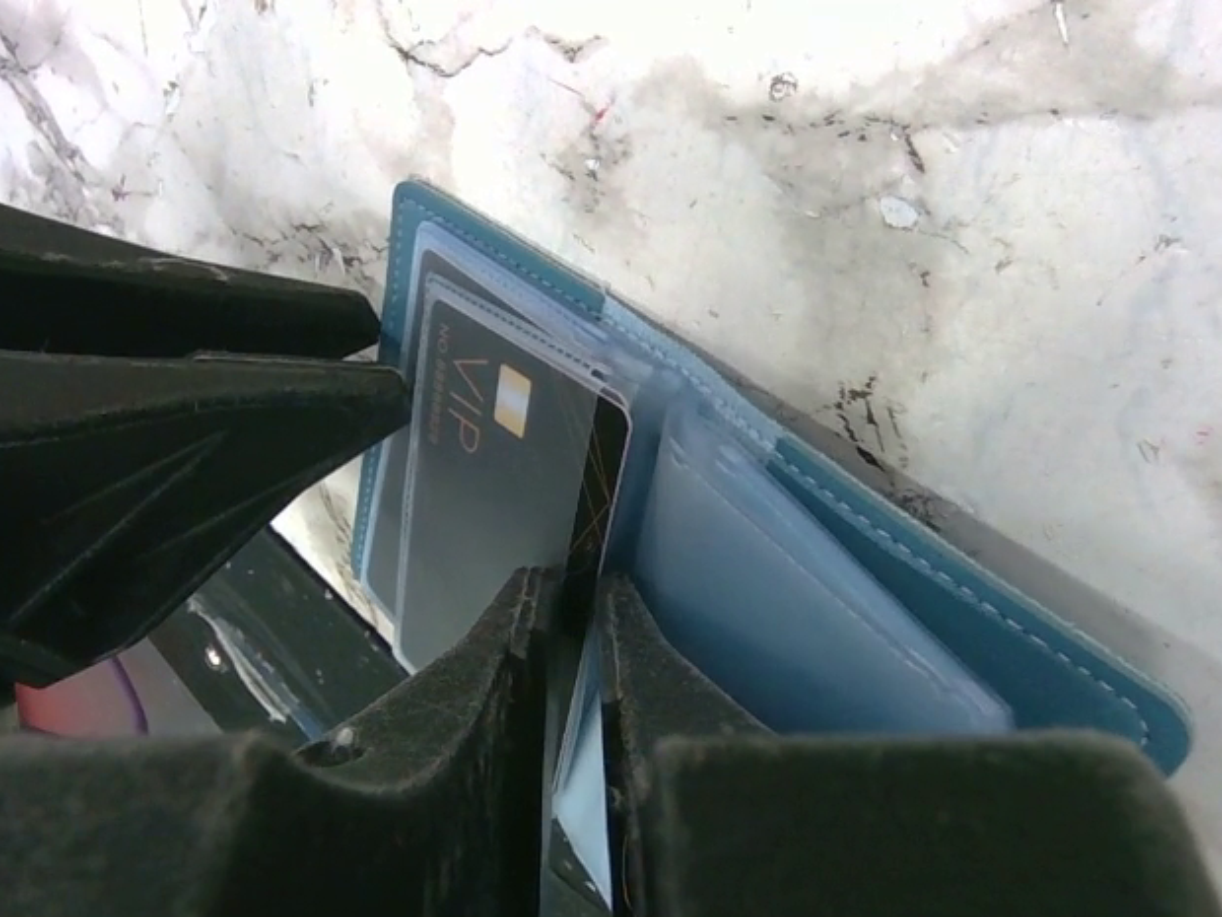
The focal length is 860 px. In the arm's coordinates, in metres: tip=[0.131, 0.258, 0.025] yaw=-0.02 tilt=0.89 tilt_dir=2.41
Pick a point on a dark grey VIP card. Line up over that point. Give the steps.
Dark grey VIP card: pixel (519, 434)
Spot straight below the gripper: (578, 586)
Error right in the picture ≈ -0.013 m
Error up in the picture ≈ 0.025 m
Picture right, in the arm's axes = (cos(yaw), sin(yaw)) = (cos(-0.02), sin(-0.02)) = (1.000, -0.020)
Picture up, in the arm's axes = (-sin(yaw), cos(yaw)) = (0.020, 1.000)
Move = error right · picture right + error up · picture up = -0.013 · (1.000, -0.020) + 0.025 · (0.020, 1.000) = (-0.012, 0.025) m
New position = tip + move = (0.131, 0.258) + (-0.012, 0.025) = (0.119, 0.283) m
Distance to move = √((-0.012)² + 0.025²) = 0.028 m
Lined up already (within 0.02 m)? 0.028 ≥ 0.02, so no
